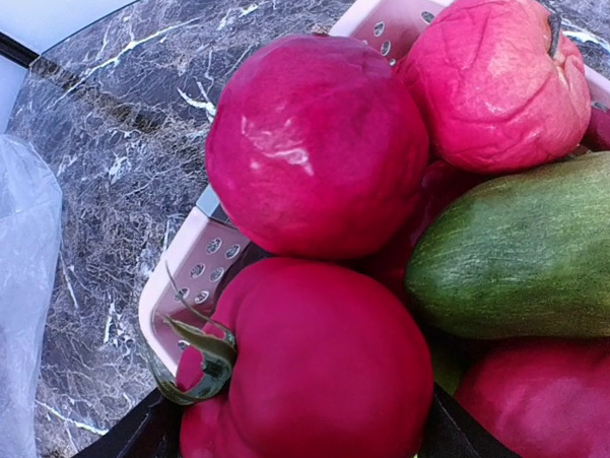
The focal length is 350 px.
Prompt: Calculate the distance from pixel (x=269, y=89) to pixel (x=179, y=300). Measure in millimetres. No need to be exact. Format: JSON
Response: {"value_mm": 112}

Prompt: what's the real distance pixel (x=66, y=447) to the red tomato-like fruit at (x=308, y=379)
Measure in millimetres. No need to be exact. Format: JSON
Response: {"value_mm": 389}

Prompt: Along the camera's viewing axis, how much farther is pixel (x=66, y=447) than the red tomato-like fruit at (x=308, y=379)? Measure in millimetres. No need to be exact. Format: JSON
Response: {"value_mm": 199}

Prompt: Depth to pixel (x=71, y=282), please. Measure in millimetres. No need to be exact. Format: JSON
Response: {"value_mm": 292}

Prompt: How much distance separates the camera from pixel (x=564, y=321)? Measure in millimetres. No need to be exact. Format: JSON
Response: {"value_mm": 70}

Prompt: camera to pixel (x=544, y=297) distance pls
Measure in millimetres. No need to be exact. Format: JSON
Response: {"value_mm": 70}

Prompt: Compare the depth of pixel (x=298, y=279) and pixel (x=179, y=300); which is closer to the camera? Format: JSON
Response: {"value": "pixel (x=298, y=279)"}

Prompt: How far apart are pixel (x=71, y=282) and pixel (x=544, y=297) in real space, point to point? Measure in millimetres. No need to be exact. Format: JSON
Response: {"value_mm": 369}

